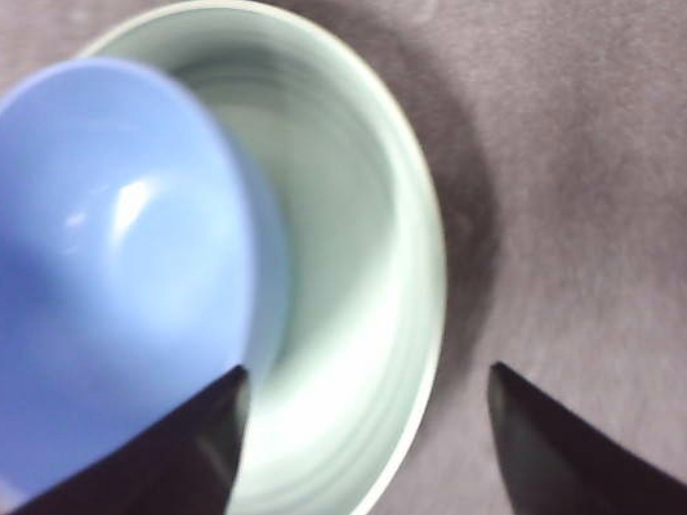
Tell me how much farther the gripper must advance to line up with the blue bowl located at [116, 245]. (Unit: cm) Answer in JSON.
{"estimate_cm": 12.4}

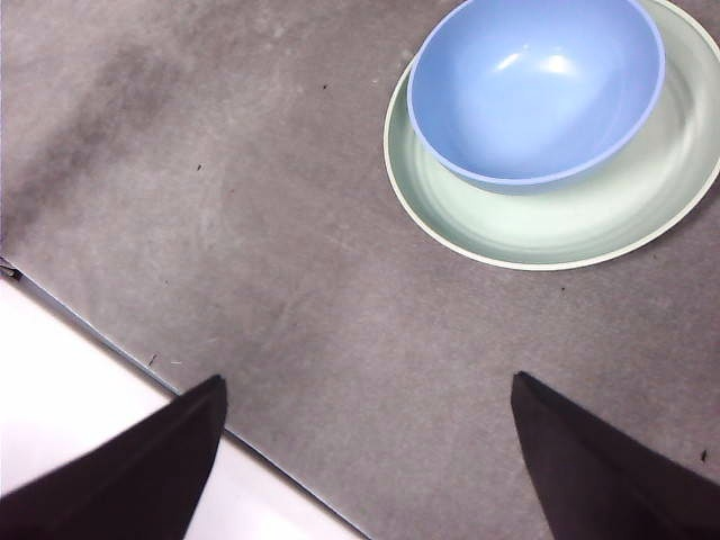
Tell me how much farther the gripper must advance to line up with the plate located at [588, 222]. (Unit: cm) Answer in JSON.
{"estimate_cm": 18.8}

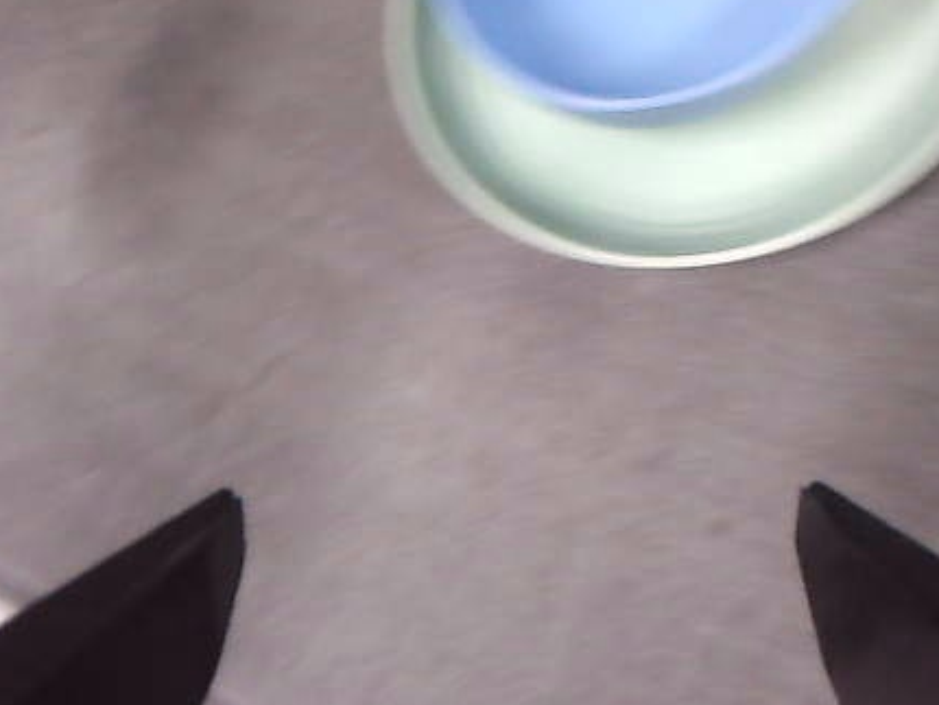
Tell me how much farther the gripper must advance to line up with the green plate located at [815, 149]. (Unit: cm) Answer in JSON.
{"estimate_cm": 20.1}

